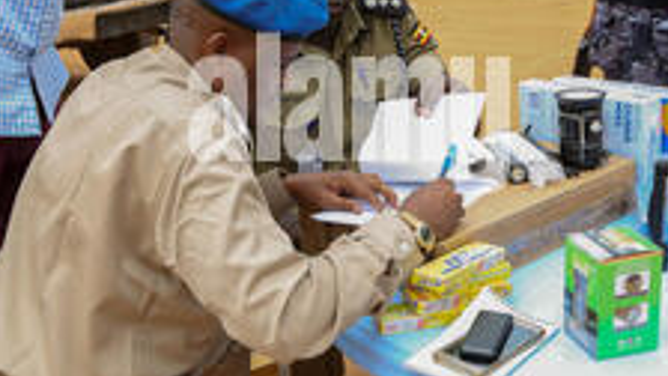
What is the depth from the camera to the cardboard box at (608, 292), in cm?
161.4
